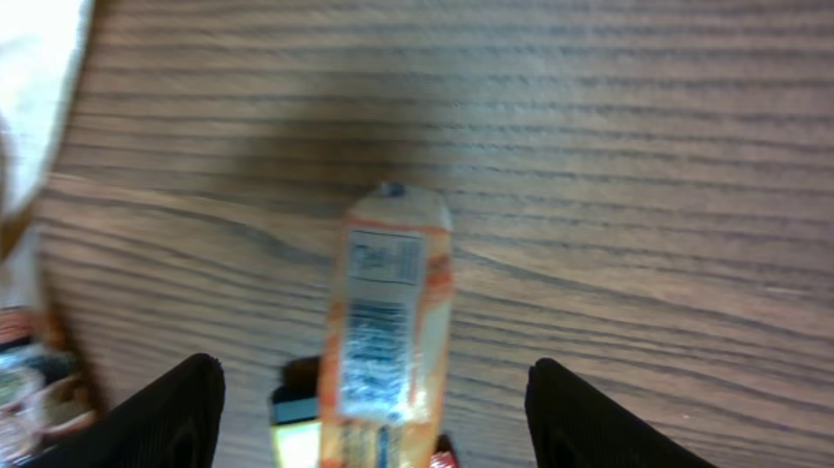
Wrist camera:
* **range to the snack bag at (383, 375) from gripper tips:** 10 millimetres
